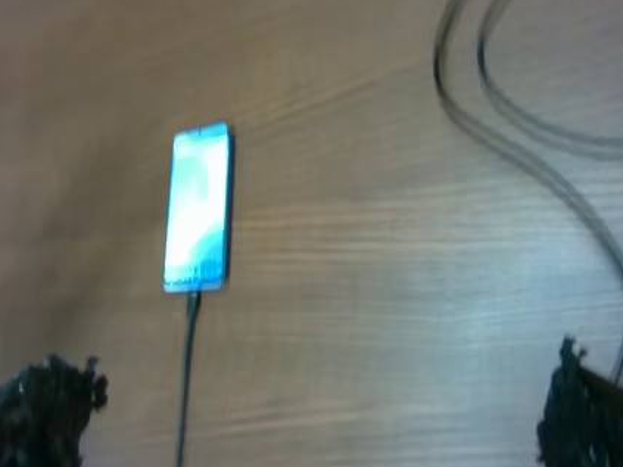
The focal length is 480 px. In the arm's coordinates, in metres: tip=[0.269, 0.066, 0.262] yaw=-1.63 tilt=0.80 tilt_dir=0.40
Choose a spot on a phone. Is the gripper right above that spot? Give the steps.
Phone: pixel (202, 148)
Where the gripper would land: (484, 355)
Error right in the picture ≈ -0.263 m
Error up in the picture ≈ 0.201 m
Picture right, in the arm's axes = (cos(yaw), sin(yaw)) = (cos(-1.63), sin(-1.63)) = (-0.059, -0.998)
Picture up, in the arm's axes = (-sin(yaw), cos(yaw)) = (0.998, -0.059)
Move = error right × picture right + error up × picture up = -0.263 × (-0.059, -0.998) + 0.201 × (0.998, -0.059) = (0.216, 0.251) m
Target = tip + move = (0.269, 0.066) + (0.216, 0.251) = (0.485, 0.317) m
Length of the move = √(0.216² + 0.251²) = 0.331 m
Lined up (within 0.02 m)? 0.331 ≥ 0.02, so no
